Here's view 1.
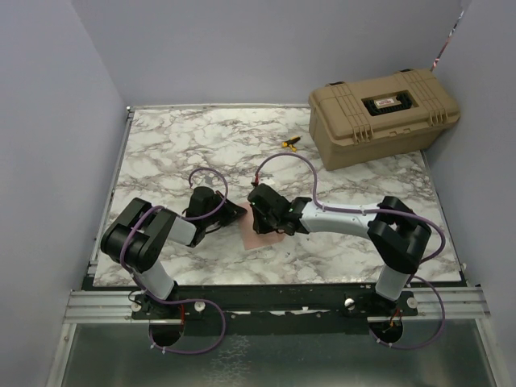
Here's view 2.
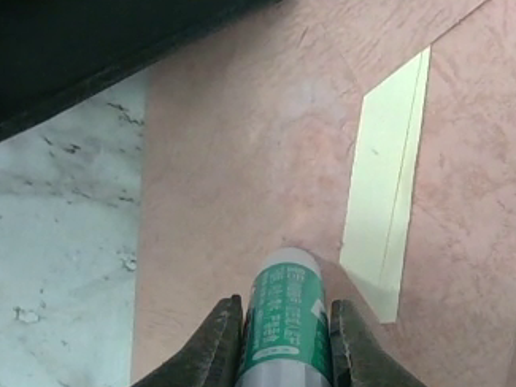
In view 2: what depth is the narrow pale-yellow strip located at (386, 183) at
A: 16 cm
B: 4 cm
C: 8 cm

A

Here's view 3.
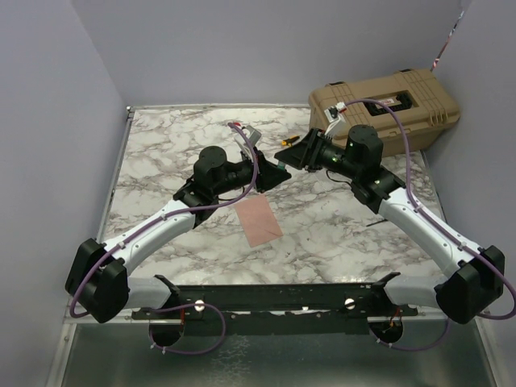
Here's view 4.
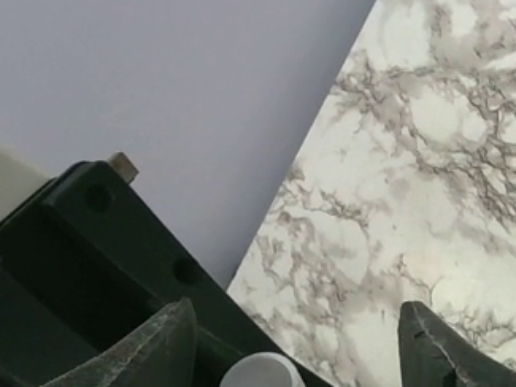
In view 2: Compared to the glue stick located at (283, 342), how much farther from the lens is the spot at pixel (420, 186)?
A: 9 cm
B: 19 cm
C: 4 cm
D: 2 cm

C

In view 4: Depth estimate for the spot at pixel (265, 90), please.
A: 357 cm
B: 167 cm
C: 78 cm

C

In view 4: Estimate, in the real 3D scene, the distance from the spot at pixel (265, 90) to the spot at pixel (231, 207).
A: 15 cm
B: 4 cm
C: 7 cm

A

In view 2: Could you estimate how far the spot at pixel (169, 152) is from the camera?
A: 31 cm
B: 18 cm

B

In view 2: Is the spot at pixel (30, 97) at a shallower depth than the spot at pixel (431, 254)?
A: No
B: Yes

B

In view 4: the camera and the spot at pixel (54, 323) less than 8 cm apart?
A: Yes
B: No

B

